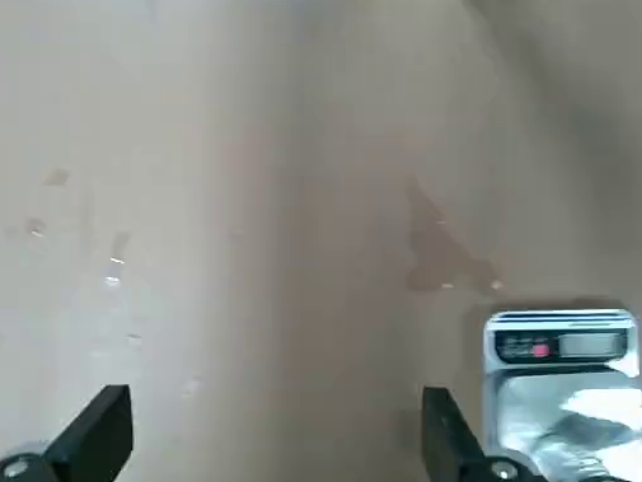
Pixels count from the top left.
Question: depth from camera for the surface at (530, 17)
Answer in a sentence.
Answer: I'd say 49.9 cm.

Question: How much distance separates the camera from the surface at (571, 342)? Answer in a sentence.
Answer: I'd say 48.0 cm.

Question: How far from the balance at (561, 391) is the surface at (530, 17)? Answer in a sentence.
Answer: I'd say 36.9 cm.

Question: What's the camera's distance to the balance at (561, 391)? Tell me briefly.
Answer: Roughly 46.8 cm from the viewpoint.

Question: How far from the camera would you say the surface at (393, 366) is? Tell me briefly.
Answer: 48.8 cm, roughly.

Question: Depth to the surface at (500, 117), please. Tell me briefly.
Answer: Looks like 49.6 cm.

